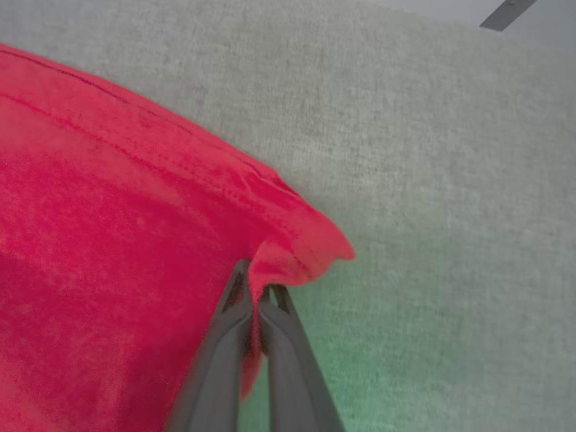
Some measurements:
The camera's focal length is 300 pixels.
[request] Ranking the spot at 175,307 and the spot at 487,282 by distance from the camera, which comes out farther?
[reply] The spot at 487,282 is the farther one.
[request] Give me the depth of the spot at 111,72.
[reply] The camera is 12.0 centimetres from the spot at 111,72.
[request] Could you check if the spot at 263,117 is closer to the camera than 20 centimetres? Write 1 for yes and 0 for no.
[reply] 1
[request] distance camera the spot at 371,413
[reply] 11.9 centimetres, roughly.
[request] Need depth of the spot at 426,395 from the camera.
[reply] Roughly 12.5 centimetres from the viewpoint.
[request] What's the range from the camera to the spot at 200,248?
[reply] Approximately 11.4 centimetres.
